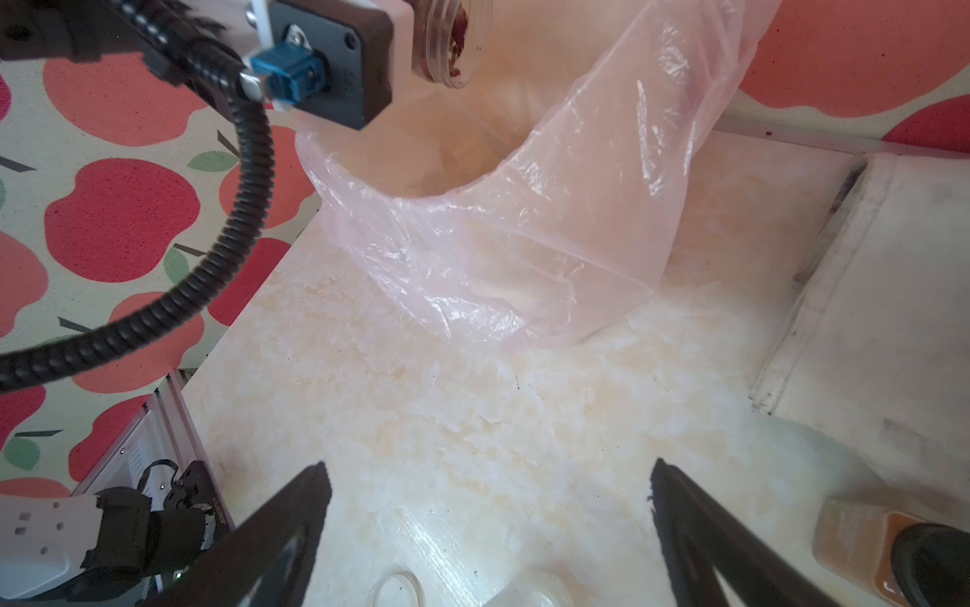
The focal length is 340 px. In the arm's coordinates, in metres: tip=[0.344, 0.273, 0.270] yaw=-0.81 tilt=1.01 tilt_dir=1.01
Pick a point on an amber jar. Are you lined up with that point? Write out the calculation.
Amber jar: at (861, 547)
Where the gripper would land if lowered straight down: (594, 489)
Error right in the image ≈ 0.150 m
Error up in the image ≈ -0.027 m
Image right, in the arm's axes = (cos(yaw), sin(yaw)) = (cos(-0.81), sin(-0.81)) = (0.689, -0.724)
Image up, in the arm's axes = (-sin(yaw), cos(yaw)) = (0.724, 0.689)
Move = error right × image right + error up × image up = 0.150 × (0.689, -0.724) + (-0.027) × (0.724, 0.689) = (0.084, -0.127) m
Target = tip + move = (0.344, 0.273) + (0.084, -0.127) = (0.428, 0.146) m
Length of the move = √(0.084² + (-0.127)²) = 0.152 m
Lined up (within 0.02 m)? 0.152 ≥ 0.02, so no
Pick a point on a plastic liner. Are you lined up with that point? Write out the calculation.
Plastic liner: at (525, 251)
Where the gripper would land if lowered straight down: (594, 489)
Error right in the image ≈ 0.011 m, ignoring height (the point only appears left of the landing spot because of the viewpoint)
Error up in the image ≈ 0.078 m
Image right, in the arm's axes = (cos(yaw), sin(yaw)) = (cos(-0.81), sin(-0.81)) = (0.689, -0.724)
Image up, in the arm's axes = (-sin(yaw), cos(yaw)) = (0.724, 0.689)
Move = error right × image right + error up × image up = 0.011 × (0.689, -0.724) + 0.078 × (0.724, 0.689) = (0.064, 0.046) m
Target = tip + move = (0.344, 0.273) + (0.064, 0.046) = (0.408, 0.319) m
Length of the move = √(0.064² + 0.046²) = 0.079 m
Lined up (within 0.02 m)? 0.079 ≥ 0.02, so no
